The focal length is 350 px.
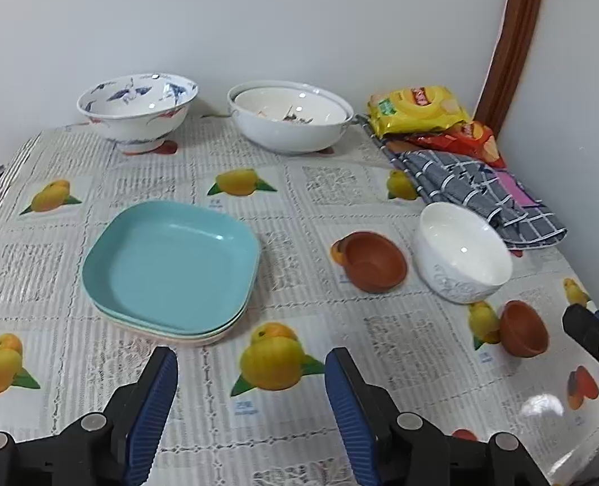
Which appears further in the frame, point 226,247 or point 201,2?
point 201,2

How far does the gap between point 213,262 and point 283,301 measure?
7.3 centimetres

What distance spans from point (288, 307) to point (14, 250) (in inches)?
11.99

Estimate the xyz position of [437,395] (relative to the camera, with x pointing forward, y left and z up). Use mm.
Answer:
(270, -127, -131)

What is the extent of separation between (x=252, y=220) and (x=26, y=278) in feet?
0.836

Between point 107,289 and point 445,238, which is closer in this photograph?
point 107,289

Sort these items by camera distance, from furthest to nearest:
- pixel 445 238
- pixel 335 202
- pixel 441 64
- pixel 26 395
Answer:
1. pixel 441 64
2. pixel 335 202
3. pixel 445 238
4. pixel 26 395

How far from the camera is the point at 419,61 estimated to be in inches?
24.63

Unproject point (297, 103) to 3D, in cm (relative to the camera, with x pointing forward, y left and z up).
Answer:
(57.4, -0.2, 24.4)

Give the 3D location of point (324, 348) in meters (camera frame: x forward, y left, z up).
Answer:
(0.286, -0.023, -0.089)

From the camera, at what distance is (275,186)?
435mm

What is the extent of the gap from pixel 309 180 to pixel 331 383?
37.2cm

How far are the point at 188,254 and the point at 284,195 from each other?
0.162 meters

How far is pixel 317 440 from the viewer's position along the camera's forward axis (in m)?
0.226

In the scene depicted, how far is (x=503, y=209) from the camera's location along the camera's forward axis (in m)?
0.477

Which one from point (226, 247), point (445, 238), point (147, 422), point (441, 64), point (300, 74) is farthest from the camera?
point (441, 64)

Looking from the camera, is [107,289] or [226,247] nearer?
[107,289]

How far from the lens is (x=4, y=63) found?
1.216ft

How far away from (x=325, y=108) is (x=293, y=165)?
161 mm

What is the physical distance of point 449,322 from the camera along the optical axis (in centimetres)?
33.5

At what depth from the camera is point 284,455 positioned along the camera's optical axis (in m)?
0.213

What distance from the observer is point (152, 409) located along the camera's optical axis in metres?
0.081

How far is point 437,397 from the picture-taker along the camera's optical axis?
268 millimetres
